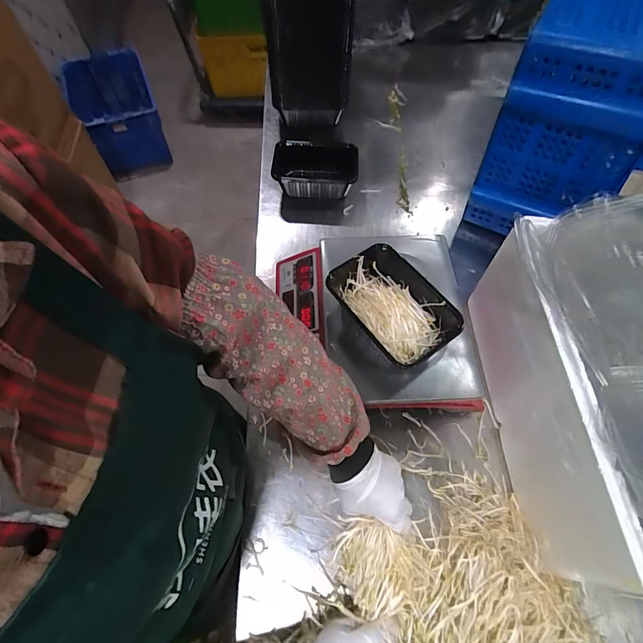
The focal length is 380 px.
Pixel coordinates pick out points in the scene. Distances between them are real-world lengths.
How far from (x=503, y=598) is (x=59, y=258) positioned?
0.580 m

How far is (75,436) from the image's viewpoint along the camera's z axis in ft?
0.756

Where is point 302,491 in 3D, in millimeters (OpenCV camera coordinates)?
(-29, 253, 572)

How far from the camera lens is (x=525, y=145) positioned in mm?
644

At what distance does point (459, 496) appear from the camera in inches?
22.39

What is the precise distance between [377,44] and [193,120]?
1382 mm

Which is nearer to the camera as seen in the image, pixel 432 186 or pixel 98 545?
pixel 98 545

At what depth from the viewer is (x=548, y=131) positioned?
23.92 inches

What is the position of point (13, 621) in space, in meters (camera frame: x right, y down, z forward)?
(-0.160, 0.156, 0.200)

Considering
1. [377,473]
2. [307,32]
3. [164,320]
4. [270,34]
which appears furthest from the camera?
[307,32]

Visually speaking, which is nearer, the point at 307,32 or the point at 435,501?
the point at 435,501

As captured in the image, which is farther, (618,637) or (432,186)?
(432,186)

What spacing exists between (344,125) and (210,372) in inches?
31.39

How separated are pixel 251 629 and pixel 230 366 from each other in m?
0.360

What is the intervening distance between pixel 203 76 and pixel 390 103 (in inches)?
54.83

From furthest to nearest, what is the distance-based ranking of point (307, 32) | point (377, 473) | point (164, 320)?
point (307, 32) → point (377, 473) → point (164, 320)

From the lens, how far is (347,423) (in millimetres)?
452

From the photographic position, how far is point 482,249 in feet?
2.762

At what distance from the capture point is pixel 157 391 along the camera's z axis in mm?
295

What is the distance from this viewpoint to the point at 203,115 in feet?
7.098

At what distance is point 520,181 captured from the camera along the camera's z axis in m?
0.701

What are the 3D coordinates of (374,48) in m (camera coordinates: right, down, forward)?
(0.166, -0.852, 1.199)

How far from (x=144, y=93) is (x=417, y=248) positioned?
2.017 meters
